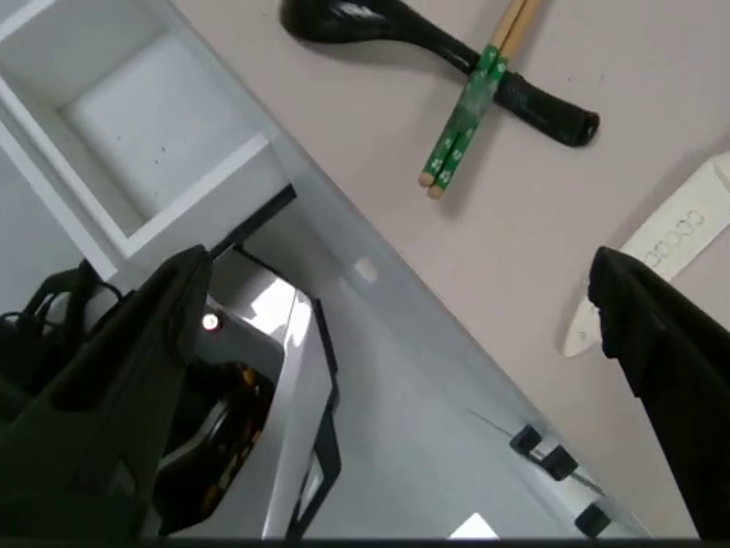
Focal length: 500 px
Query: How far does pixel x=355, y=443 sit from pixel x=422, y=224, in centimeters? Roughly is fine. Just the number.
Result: 72
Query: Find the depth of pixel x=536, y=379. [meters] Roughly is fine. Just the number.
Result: 0.21
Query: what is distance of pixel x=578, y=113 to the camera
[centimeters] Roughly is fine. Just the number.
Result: 22
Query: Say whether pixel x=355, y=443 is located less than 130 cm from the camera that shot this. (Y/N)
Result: Y.
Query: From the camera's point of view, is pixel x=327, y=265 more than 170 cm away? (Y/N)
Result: N.
